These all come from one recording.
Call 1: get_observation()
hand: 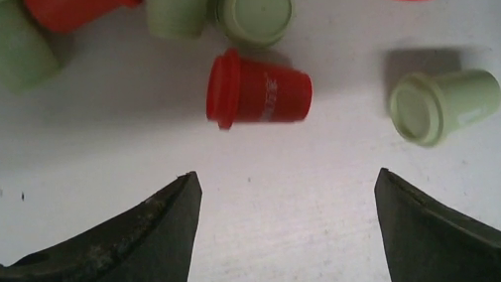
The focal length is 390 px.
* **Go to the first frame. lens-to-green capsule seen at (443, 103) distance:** 0.170 m
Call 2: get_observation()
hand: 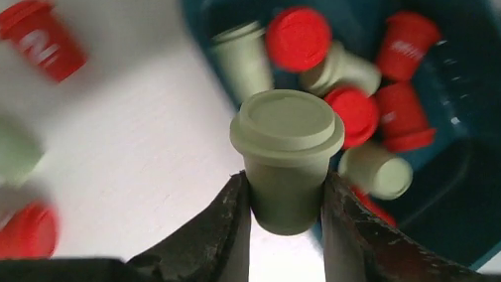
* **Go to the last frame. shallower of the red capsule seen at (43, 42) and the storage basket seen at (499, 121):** the red capsule
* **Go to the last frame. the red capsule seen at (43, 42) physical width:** 0.029 m
